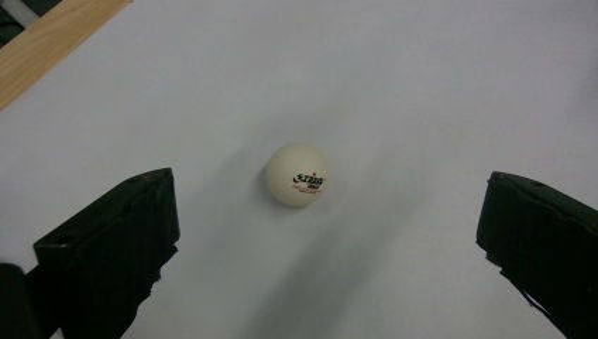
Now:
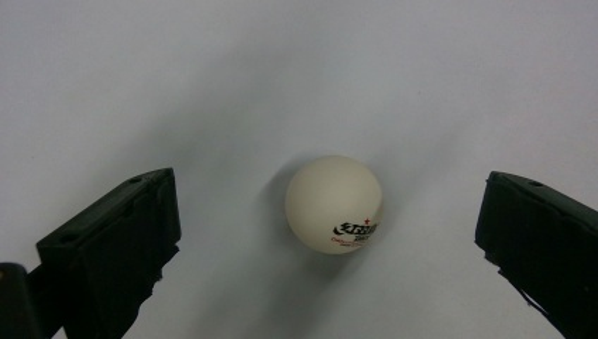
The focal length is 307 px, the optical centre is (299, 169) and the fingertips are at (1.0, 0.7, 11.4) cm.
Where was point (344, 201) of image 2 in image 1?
[300, 164]
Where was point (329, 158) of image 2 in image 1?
[294, 143]
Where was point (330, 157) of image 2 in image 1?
[294, 145]
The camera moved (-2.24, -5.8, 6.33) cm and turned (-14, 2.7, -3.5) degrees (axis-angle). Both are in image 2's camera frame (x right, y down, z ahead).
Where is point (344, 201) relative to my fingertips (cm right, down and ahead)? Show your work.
Match in image 1: (300, 164)
Lens distortion: small
With the camera's turn undone = (300, 164) rotated by (14, -2.7, 3.5) degrees = (288, 87)
Parallax in y = 87 - 201 = -114 px
Pixels from centre = 87 - 169 = -82 px
Depth = (focal length × move down - pixels from centre × move ahead) / parallax = (307 × (-5.8) - (-82) × 6.33) / (-114) = (-1780.6 - (-519.06)) / (-114) = -1261.54 / (-114) = 11.1 cm
Right of the camera = (x - centre x) × depth / focal length = (344 - 299) × 11.1 / 307 = 1.6 cm
Down from the camera = (y - centre y) × depth / focal length = (201 - 169) × 11.1 / 307 = 1.2 cm
From the fingertips = (right, down, depth) - fingertips = (1.6, 1.2, 11.1) - (1.0, 0.7, 11.4) = (0.6, 0.5, -0.3) cm
If I closed now, would that point be between the fingertips? yes
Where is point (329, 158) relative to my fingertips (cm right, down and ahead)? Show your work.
Match in image 1: (294, 143)
Lens distortion: small
With the camera's turn undone = (294, 143) rotated by (14, -2.7, 3.5) degrees = (283, 63)
Parallax in y = 63 - 158 = -95 px
Pixels from centre = 63 - 169 = -106 px
Depth = (focal length × move down - pixels from centre × move ahead) / parallax = (307 × (-5.8) - (-106) × 6.33) / (-95) = (-1780.6 - (-670.98)) / (-95) = -1109.62 / (-95) = 11.7 cm
Right of the camera = (x - centre x) × depth / focal length = (329 - 299) × 11.7 / 307 = 1.1 cm
Down from the camera = (y - centre y) × depth / focal length = (158 - 169) × 11.7 / 307 = -0.4 cm
From the fingertips = (right, down, depth) - fingertips = (1.1, -0.4, 11.7) - (1.0, 0.7, 11.4) = (0.1, -1.1, 0.3) cm
If I closed now, would that point be between the fingertips? maybe
